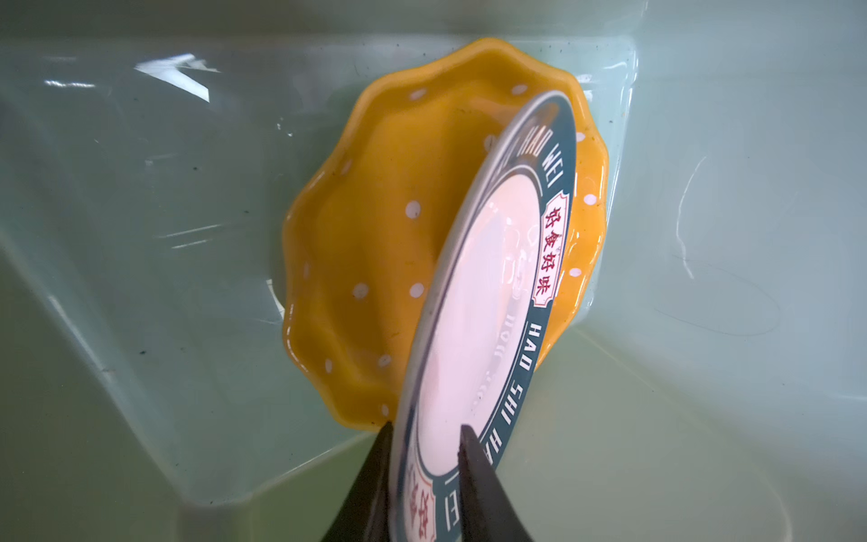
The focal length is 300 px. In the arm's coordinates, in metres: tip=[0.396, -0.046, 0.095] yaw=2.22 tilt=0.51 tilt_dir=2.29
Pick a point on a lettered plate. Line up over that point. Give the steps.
Lettered plate: at (492, 281)
Spot straight below the gripper: (423, 439)
Offset right in the picture ≈ 0.051 m
Offset up in the picture ≈ 0.026 m
Picture right, in the arm's axes = (cos(yaw), sin(yaw)) = (cos(2.22), sin(2.22)) = (-0.605, 0.797)
Picture up, in the arm's axes = (-sin(yaw), cos(yaw)) = (-0.797, -0.605)
Move = offset right · picture right + offset up · picture up = 0.051 · (-0.605, 0.797) + 0.026 · (-0.797, -0.605) = (-0.052, 0.025) m
Target = tip + move = (0.396, -0.046) + (-0.052, 0.025) = (0.344, -0.021) m
Distance to move = √((-0.052)² + 0.025²) = 0.058 m
Already lined up (within 0.02 m)? 0.058 ≥ 0.02, so no
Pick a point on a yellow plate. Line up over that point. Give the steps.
Yellow plate: at (366, 235)
Spot straight below the gripper: (423, 439)
Offset right in the picture ≈ 0.009 m, ignoring height (the point only appears left of the landing spot because of the viewpoint)
Offset up in the picture ≈ 0.041 m
Picture right, in the arm's axes = (cos(yaw), sin(yaw)) = (cos(2.22), sin(2.22)) = (-0.605, 0.797)
Picture up, in the arm's axes = (-sin(yaw), cos(yaw)) = (-0.797, -0.605)
Move = offset right · picture right + offset up · picture up = 0.009 · (-0.605, 0.797) + 0.041 · (-0.797, -0.605) = (-0.038, -0.018) m
Target = tip + move = (0.396, -0.046) + (-0.038, -0.018) = (0.358, -0.064) m
Distance to move = √((-0.038)² + (-0.018)²) = 0.042 m
Already lined up (within 0.02 m)? 0.042 ≥ 0.02, so no
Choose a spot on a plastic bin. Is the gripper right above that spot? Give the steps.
Plastic bin: at (140, 188)
Spot straight below the gripper: (423, 439)
Offset right in the picture ≈ -0.065 m
Offset up in the picture ≈ 0.065 m
Picture right, in the arm's axes = (cos(yaw), sin(yaw)) = (cos(2.22), sin(2.22)) = (-0.605, 0.797)
Picture up, in the arm's axes = (-sin(yaw), cos(yaw)) = (-0.797, -0.605)
Move = offset right · picture right + offset up · picture up = -0.065 · (-0.605, 0.797) + 0.065 · (-0.797, -0.605) = (-0.012, -0.091) m
Target = tip + move = (0.396, -0.046) + (-0.012, -0.091) = (0.384, -0.137) m
Distance to move = √((-0.012)² + (-0.091)²) = 0.092 m
Lined up (within 0.02 m)? 0.092 ≥ 0.02, so no
